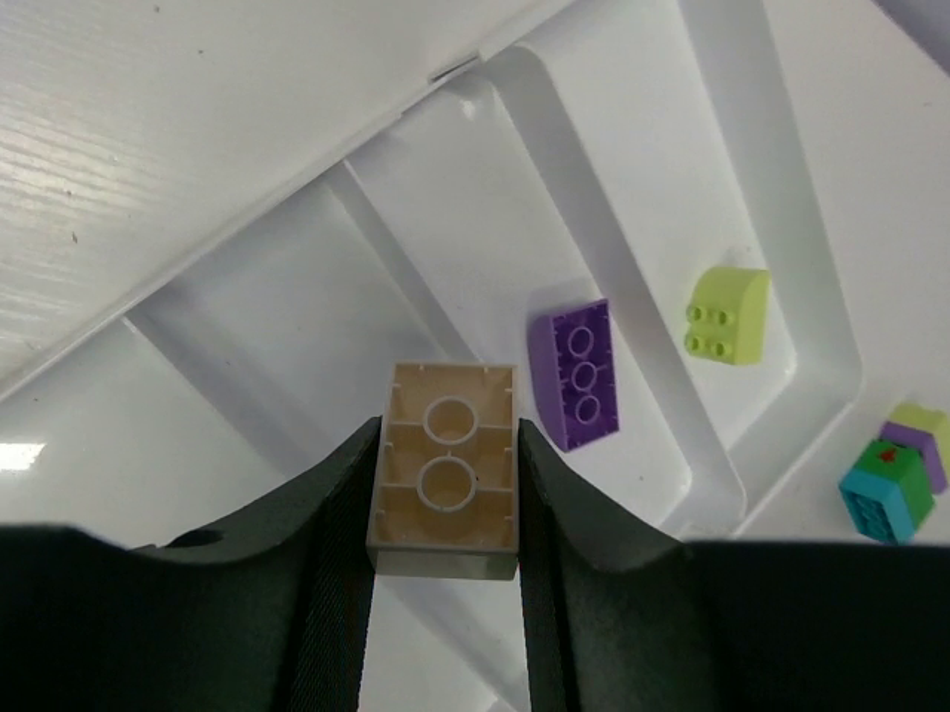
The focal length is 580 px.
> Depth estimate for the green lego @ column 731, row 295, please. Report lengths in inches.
about 11.5 inches
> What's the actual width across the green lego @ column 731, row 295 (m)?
about 0.038 meters
